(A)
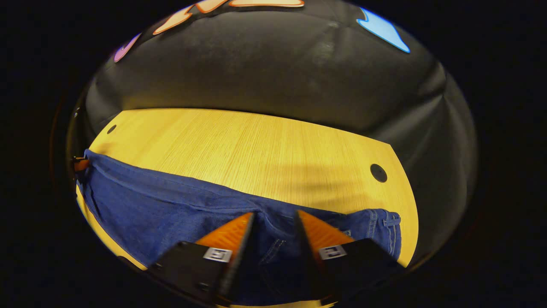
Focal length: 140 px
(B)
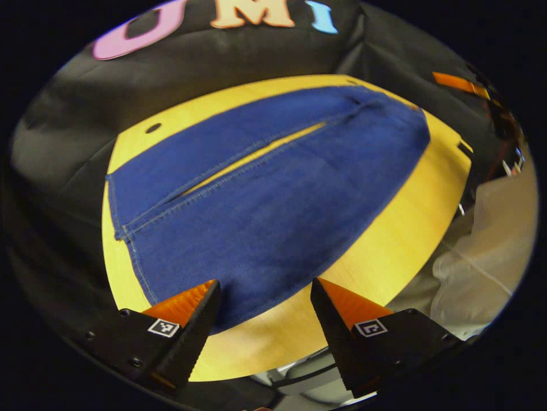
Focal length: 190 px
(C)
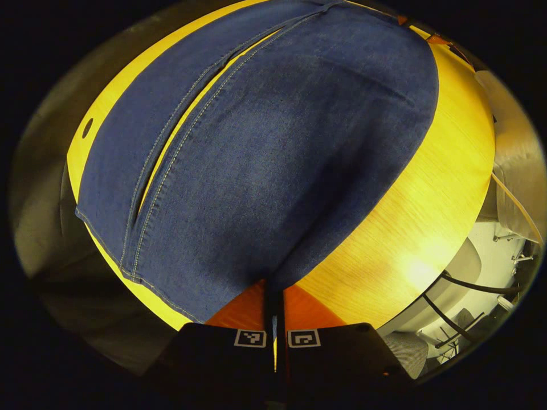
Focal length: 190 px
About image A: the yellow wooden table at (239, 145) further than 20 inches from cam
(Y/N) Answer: N
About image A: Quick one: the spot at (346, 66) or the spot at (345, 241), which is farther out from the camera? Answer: spot at (346, 66)
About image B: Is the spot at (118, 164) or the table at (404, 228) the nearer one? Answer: table at (404, 228)
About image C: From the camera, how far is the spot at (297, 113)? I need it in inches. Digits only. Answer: 5.0
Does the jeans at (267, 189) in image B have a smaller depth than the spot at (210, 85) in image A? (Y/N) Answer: Y
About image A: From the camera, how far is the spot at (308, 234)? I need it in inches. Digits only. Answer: 3.5
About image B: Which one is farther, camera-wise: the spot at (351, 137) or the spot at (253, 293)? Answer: spot at (351, 137)
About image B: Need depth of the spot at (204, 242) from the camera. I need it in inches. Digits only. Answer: 7.4
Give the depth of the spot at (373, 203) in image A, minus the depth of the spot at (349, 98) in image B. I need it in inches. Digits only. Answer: -7.3
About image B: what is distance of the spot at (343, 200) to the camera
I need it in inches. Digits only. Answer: 8.4
